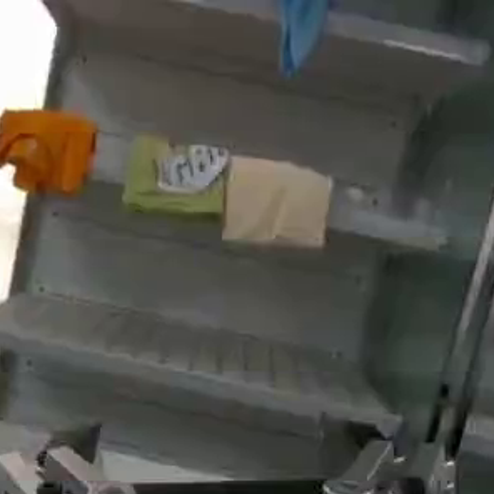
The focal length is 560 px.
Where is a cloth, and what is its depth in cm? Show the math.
Position in the image: (47, 139)
Edges: (39, 190), (49, 111)
Size in pixels = sqrt((49 - 39)**2 + (190 - 111)**2) = 80 px
Real size ~ 14.7 cm
Distance from the camera = focal length * real size / size in pixels = 560 * 14.7 / 80 = 102.9 cm
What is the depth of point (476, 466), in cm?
140.0
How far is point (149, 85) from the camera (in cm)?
137.5
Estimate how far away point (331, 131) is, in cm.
136.6
